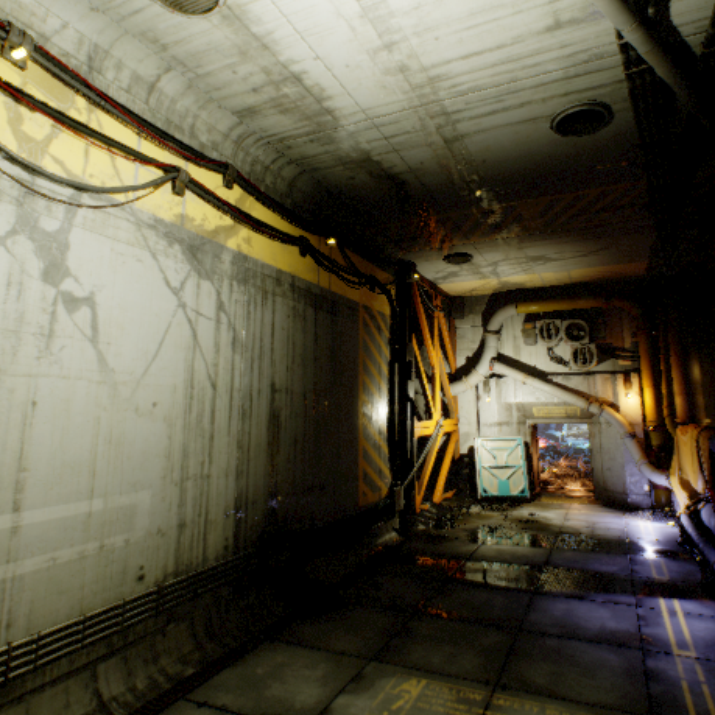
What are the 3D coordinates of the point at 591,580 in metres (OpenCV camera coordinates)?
(4.11, 3.85, 8.84)

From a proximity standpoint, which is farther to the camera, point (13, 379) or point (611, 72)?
point (611, 72)

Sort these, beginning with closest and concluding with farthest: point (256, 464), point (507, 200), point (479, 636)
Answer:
point (479, 636)
point (256, 464)
point (507, 200)

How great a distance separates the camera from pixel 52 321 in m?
5.18

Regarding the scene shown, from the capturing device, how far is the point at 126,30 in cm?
547

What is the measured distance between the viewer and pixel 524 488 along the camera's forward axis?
16190 mm

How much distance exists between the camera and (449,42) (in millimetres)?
5465

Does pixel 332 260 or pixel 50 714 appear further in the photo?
pixel 332 260

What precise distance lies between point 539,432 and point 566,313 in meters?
27.4

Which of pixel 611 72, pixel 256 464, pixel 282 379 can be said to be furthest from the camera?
pixel 282 379

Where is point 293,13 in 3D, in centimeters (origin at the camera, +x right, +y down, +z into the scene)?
(-68, -372, 512)

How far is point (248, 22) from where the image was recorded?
17.3 feet

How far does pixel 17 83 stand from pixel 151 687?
638cm

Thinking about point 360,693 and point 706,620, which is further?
point 706,620

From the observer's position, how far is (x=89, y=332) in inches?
218

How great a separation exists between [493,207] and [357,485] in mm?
6556

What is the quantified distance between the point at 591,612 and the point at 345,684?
3.93m

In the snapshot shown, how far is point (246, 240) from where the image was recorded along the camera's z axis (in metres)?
7.88

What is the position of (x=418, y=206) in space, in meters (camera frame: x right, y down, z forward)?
(1.30, -3.21, 10.18)

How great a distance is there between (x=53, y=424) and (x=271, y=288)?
13.1 feet

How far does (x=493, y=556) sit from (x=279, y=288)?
6.89 metres

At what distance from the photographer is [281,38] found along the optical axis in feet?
18.0

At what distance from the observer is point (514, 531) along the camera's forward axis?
40.7 ft
